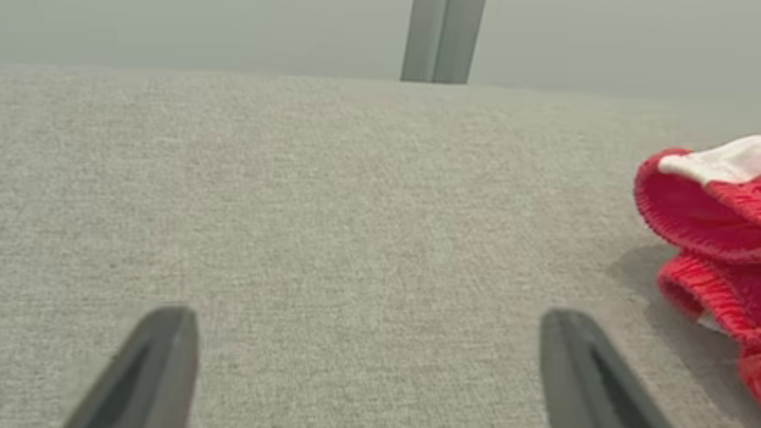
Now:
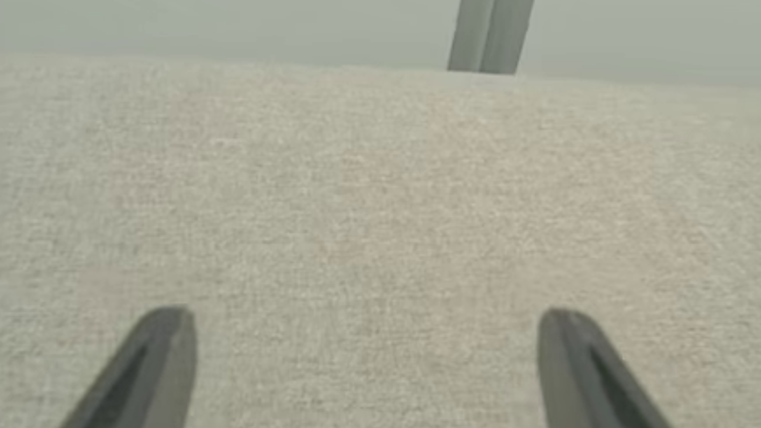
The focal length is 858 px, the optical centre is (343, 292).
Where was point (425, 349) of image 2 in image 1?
[336, 322]
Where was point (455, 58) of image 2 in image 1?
[406, 72]
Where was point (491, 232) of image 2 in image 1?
[407, 221]
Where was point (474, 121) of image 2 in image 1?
[400, 124]
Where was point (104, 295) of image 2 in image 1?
[44, 275]
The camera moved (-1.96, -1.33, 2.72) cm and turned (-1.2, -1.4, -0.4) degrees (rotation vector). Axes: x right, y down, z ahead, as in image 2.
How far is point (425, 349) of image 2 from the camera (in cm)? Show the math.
Same point in image 1: (336, 322)
Lens distortion: small
Corrected for the turn = (336, 322) rotated by (1.2, 1.4, 0.4) degrees = (357, 304)
Parallax in x = 357 − 425 = -68 px
Pixels from centre = 357 − 343 = 14 px
Depth = (focal length × move right − pixels from centre × move ahead) / parallax = (858 × (-1.96) − 14 × 2.72) / (-68) = (-1681.68 − 38.08) / (-68) = -1719.76 / (-68) = 25.3 cm
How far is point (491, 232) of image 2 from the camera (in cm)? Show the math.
Same point in image 1: (407, 221)
Lens distortion: small
Corrected for the turn = (407, 221) rotated by (1.2, 1.4, 0.4) degrees = (429, 203)
Parallax in x = 429 − 491 = -62 px
Pixels from centre = 429 − 343 = 86 px
Depth = (focal length × move right − pixels from centre × move ahead) / parallax = (858 × (-1.96) − 86 × 2.72) / (-62) = (-1681.68 − 233.92) / (-62) = -1915.6 / (-62) = 30.9 cm
